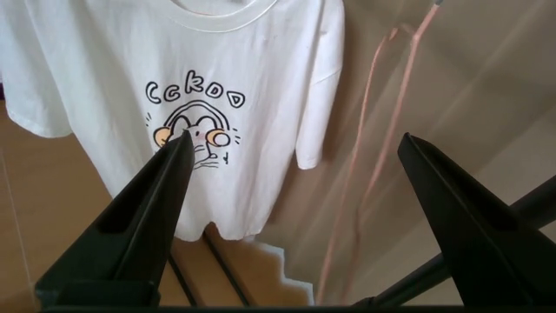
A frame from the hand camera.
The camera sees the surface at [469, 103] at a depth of 455 mm.
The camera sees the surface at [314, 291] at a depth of 1124 mm.
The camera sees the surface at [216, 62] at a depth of 468 mm.
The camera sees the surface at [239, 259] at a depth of 1200 mm.
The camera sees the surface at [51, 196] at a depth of 1133 mm.
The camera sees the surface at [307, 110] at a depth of 552 mm.
